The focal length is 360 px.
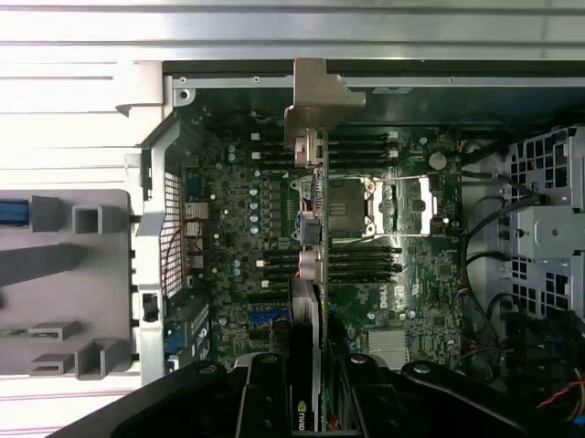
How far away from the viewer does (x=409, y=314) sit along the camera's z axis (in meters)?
0.40

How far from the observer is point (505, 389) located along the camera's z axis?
39.4 centimetres

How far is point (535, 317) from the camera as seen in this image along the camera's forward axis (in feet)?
1.25

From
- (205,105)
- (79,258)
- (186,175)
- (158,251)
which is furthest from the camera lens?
(79,258)

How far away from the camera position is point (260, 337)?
1.301 feet

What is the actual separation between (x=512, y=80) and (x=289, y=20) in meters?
0.26

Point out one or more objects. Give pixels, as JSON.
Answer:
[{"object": "gpu", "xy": [311, 210]}]

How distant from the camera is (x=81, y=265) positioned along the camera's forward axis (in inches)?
15.88

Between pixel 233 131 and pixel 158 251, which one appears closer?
pixel 158 251

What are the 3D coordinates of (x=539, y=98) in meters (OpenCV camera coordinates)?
(0.204, -0.103, 0.293)

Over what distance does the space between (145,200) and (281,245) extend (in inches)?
6.78

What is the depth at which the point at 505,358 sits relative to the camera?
0.37 meters

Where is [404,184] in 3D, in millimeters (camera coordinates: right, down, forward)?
(126, -43, 401)

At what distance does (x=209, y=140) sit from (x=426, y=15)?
0.30 metres

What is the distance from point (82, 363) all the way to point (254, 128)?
305mm

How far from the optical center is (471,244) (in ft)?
1.36

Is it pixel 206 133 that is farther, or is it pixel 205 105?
pixel 206 133

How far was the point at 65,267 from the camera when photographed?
1.287 ft
